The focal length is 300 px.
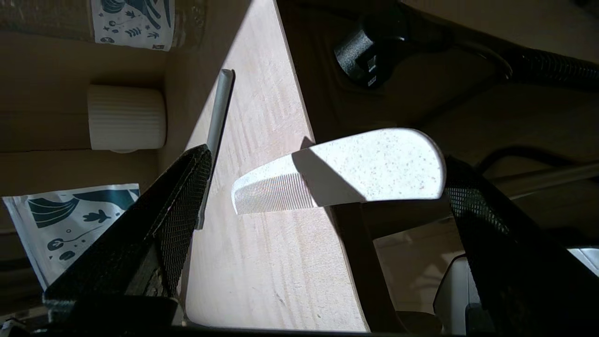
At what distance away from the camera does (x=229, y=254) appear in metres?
0.273

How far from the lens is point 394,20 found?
16.5cm

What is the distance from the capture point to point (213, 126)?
0.252 m

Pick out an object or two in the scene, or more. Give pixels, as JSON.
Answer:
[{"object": "speckled comb", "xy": [346, 170]}]

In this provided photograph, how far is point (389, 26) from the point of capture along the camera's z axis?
0.542ft

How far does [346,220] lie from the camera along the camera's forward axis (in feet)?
0.479

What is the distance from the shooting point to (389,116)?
0.195 m
